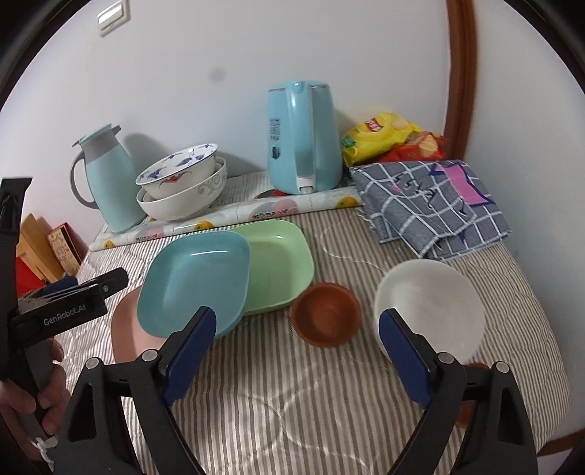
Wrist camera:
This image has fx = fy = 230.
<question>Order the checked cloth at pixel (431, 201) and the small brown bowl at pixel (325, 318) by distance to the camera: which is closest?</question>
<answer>small brown bowl</answer>
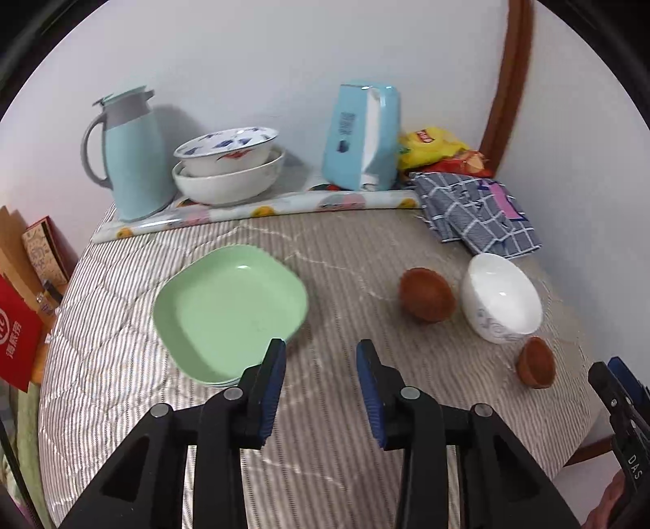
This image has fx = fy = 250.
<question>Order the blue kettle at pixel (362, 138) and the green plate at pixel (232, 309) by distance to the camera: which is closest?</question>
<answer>green plate</answer>
